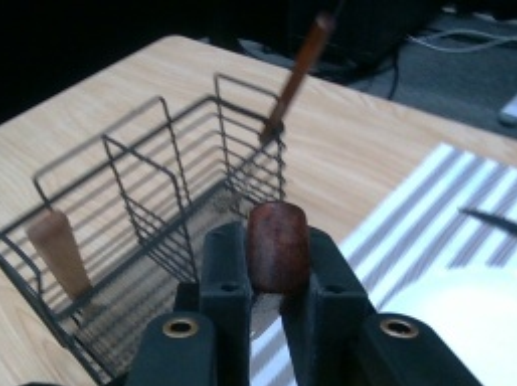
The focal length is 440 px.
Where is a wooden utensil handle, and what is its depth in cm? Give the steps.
Location: (51, 232)
Edges: (46, 265), (77, 245)
Size in pixels = √((77 − 46)² + (265 − 245)²) = 37 px
Actual size ≈ 1.5 cm
Distance from the camera = focal length × actual size / size in pixels = 440 × 1.5 / 37 = 17.8 cm
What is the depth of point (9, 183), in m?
0.527
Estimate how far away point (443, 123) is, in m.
0.499
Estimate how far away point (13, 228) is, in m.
0.280
